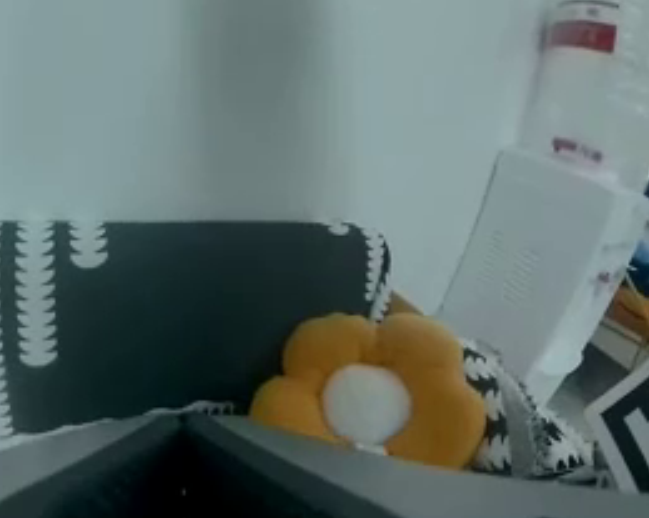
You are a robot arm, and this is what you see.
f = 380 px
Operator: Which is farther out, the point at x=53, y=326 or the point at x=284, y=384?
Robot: The point at x=284, y=384 is the more distant one.
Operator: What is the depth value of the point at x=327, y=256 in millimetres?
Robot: 619 mm.
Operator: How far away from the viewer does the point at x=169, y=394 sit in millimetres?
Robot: It's roughly 496 mm from the lens.
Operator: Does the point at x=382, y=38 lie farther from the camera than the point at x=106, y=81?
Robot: yes
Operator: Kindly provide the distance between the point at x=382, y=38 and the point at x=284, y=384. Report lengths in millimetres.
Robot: Estimated: 542 mm.
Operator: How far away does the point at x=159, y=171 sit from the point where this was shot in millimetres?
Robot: Somewhere near 455 mm.
